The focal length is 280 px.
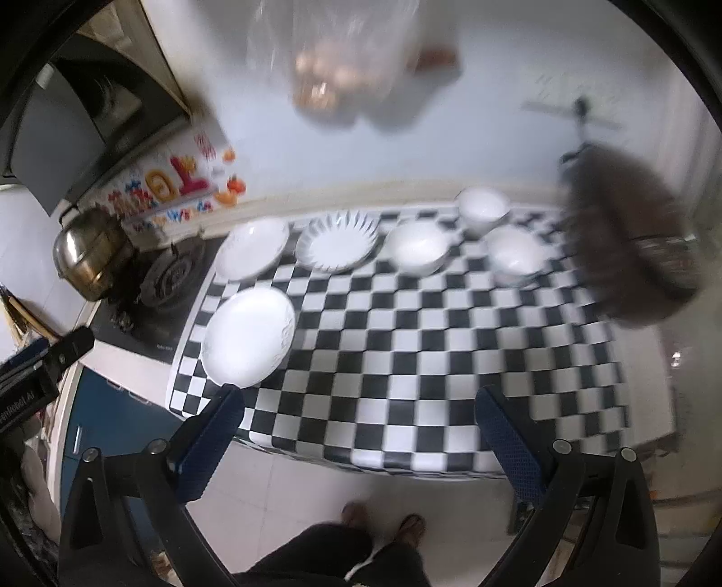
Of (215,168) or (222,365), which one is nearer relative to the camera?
(222,365)

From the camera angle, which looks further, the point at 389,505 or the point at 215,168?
the point at 389,505

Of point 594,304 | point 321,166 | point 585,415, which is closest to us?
point 585,415

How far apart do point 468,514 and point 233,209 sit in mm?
1305

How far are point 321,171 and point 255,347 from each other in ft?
1.367

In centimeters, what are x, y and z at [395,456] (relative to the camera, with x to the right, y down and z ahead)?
(4.8, 20.2, 33.1)

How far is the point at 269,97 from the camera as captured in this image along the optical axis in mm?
423

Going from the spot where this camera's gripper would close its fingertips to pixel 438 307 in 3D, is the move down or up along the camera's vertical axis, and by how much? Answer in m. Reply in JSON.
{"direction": "up", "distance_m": 0.035}

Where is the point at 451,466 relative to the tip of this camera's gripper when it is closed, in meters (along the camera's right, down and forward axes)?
(0.120, 0.175, 0.178)

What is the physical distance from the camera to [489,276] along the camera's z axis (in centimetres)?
46.0

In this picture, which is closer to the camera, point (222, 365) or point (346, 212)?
point (222, 365)

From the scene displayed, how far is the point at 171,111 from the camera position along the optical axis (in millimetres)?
354

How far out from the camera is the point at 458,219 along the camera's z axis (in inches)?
21.77

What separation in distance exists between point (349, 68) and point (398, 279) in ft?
1.246

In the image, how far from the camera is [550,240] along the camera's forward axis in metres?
0.473

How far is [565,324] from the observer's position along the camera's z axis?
1.227 ft

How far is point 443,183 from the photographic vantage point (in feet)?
1.842

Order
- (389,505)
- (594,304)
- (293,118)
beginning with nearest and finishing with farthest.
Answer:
(594,304) < (293,118) < (389,505)

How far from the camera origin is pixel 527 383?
13.50 inches

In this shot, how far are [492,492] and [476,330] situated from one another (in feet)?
2.694

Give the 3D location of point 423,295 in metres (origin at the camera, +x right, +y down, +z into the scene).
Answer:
(0.109, -0.018, 0.468)

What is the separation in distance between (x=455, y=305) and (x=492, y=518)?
35.67 inches

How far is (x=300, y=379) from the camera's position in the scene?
423 millimetres

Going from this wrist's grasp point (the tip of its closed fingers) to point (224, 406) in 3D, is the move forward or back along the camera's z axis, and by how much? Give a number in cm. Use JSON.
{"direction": "back", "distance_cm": 3.2}

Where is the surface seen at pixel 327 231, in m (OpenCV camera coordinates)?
(-0.074, -0.170, 0.611)

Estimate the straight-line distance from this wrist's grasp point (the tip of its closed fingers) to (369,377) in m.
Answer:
0.282

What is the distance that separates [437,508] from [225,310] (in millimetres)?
973
